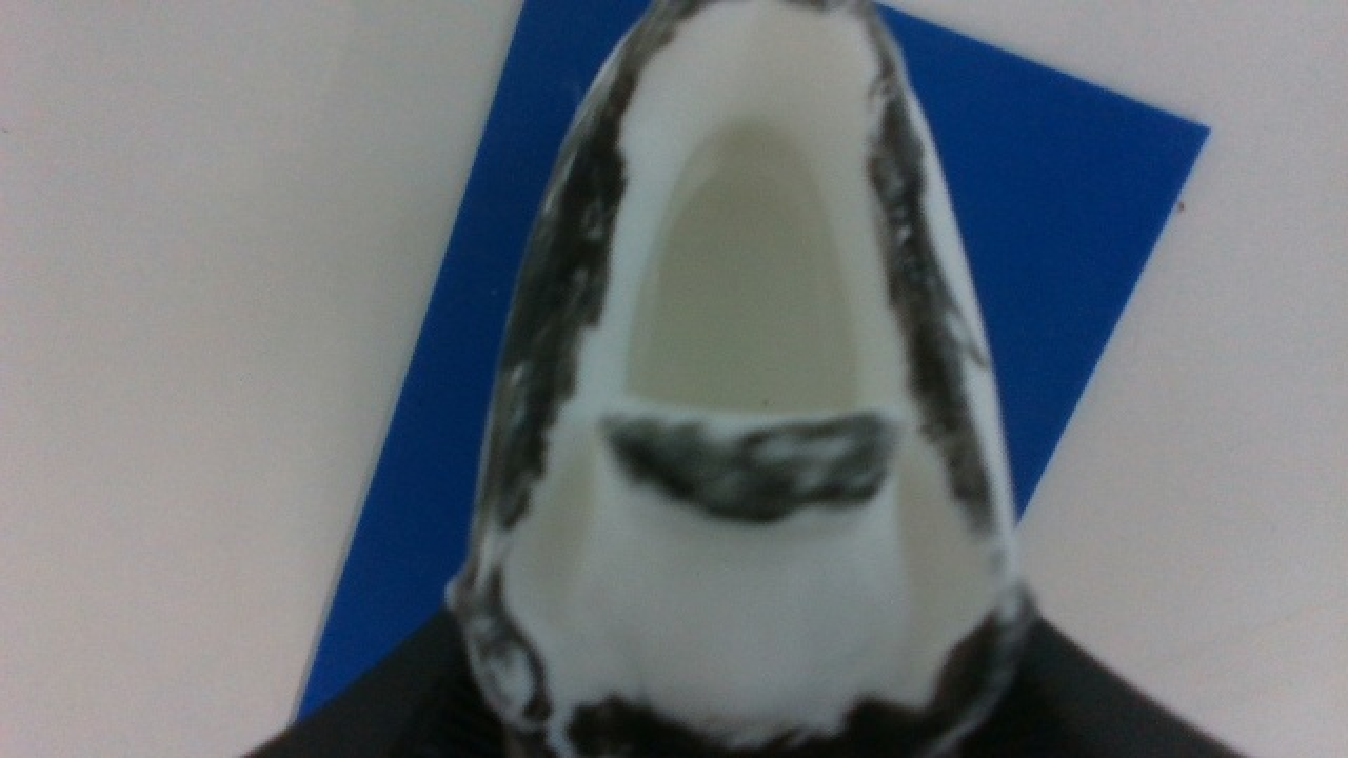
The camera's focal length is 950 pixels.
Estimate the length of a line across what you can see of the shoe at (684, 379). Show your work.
True size ≈ 8.1 cm
Edges: (498, 379), (993, 379)
Apparent size = 993 - 498 = 495 px
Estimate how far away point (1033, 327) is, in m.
0.16
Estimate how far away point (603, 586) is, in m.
0.09
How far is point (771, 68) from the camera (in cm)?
13.7
